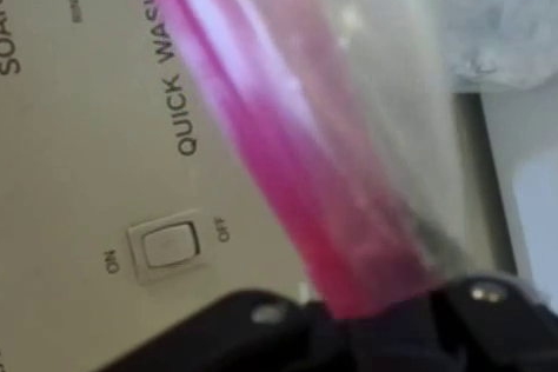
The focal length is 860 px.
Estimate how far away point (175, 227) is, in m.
0.24
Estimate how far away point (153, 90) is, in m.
0.24
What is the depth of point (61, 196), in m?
0.23
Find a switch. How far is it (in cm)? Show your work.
Position in the image: (171, 245)
Edge pixels: (143, 253), (197, 238)
Apparent size = √((197 - 143)² + (253 - 238)²) = 56 px
Actual size ≈ 1.6 cm
Depth = focal length · actual size / apparent size = 860 · 1.6 / 56 = 24.6 cm
